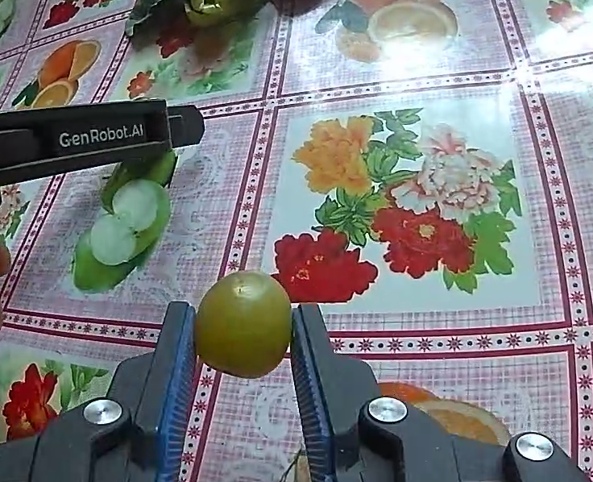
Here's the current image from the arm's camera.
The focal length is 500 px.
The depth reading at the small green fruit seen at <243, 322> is 11.7 cm.
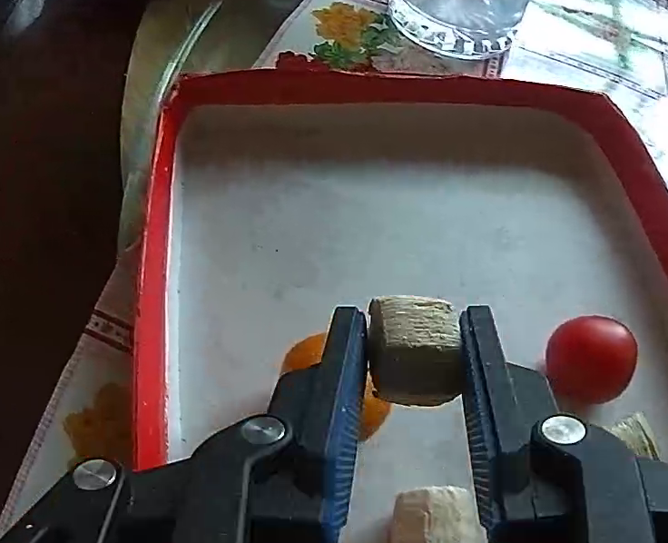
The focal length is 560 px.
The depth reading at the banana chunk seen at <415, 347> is 11.3 cm.
